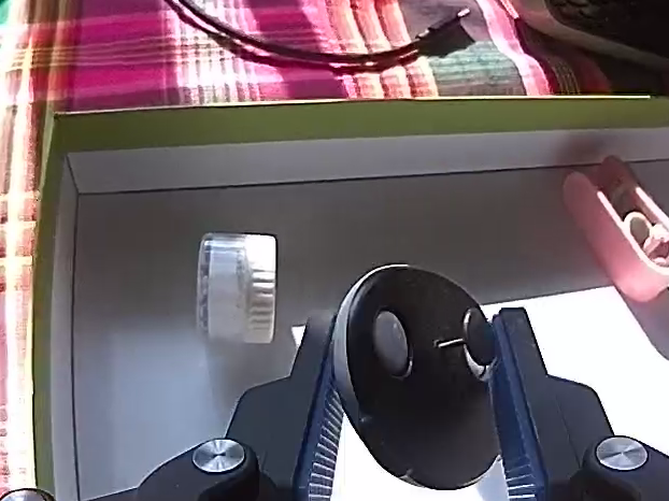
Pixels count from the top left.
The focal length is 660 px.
If every pixel's x were replaced by width minus x, which side would the pink plastic clip-like case at x=629, y=240 land on, right or left?
left
Gust hitting the pink plastic clip-like case at x=629, y=240 on its outward-facing side: would it move left or right in the photo?
left
